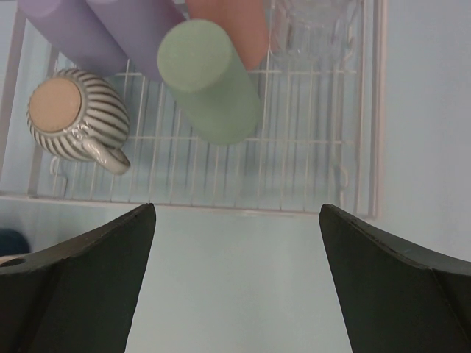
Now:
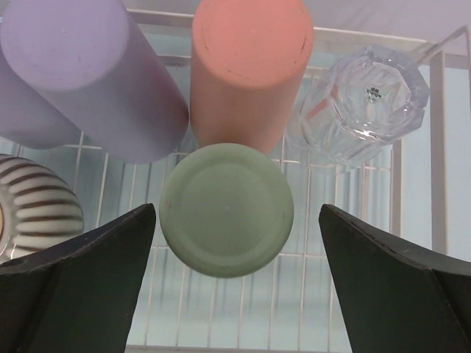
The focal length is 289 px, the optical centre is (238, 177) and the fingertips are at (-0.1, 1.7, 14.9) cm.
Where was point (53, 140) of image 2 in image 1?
[109, 66]
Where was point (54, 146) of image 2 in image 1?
[110, 73]
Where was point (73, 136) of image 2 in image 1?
[122, 63]
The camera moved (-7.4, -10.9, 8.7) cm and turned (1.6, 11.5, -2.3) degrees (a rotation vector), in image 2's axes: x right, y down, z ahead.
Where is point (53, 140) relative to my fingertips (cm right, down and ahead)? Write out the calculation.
Same point in image 1: (109, 66)
Lens distortion: small
With the camera's turn undone = (109, 66) rotated by (-1.6, -11.5, 2.3) degrees = (39, 56)
Shift in y = 56 - 140 = -84 px
Pixels from centre = 56 - 177 = -121 px
Depth = (focal length * move down - pixels from centre * move ahead) / shift = (289 * (-10.9) - (-121) * 8.7) / (-84) = (-3150.1 - (-1052.7)) / (-84) = -2097.4 / (-84) = 25.0 cm
Right of the camera ≈ -16.3 cm
Down from the camera ≈ -3.3 cm
Offset = (right, down, depth) - fingertips = (-16.3, -3.3, 25.0) - (-0.1, 1.7, 14.9) = (-16.2, -5.0, 10.1) cm
Is that point where the fingertips would close? no
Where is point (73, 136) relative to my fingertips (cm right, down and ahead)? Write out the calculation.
Same point in image 1: (122, 63)
Lens distortion: small
With the camera's turn undone = (122, 63) rotated by (-1.6, -11.5, 2.3) degrees = (55, 54)
Shift in y = 54 - 136 = -82 px
Pixels from centre = 54 - 177 = -123 px
Depth = (focal length * move down - pixels from centre * move ahead) / shift = (289 * (-10.9) - (-123) * 8.7) / (-82) = (-3150.1 - (-1070.1)) / (-82) = -2080 / (-82) = 25.4 cm
Right of the camera ≈ -14.7 cm
Down from the camera ≈ -3.7 cm
Offset = (right, down, depth) - fingertips = (-14.7, -3.7, 25.4) - (-0.1, 1.7, 14.9) = (-14.6, -5.4, 10.5) cm
Is that point where the fingertips would close? no
